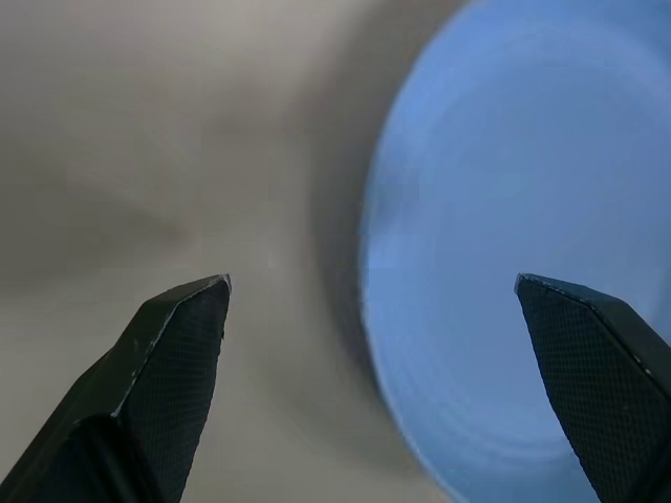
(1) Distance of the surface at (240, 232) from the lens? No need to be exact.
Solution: 12 cm
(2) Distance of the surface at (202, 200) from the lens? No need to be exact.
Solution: 12 cm
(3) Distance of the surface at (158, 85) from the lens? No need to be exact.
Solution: 11 cm
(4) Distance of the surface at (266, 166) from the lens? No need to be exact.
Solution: 12 cm
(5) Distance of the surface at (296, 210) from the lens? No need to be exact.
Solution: 13 cm
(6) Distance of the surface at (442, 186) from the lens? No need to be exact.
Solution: 14 cm
